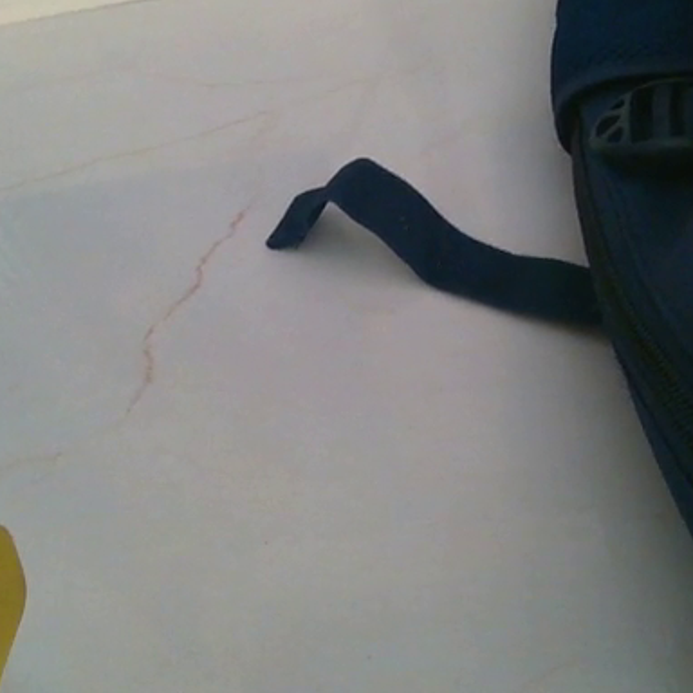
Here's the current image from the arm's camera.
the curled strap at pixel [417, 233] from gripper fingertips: 14.6 centimeters
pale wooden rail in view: no
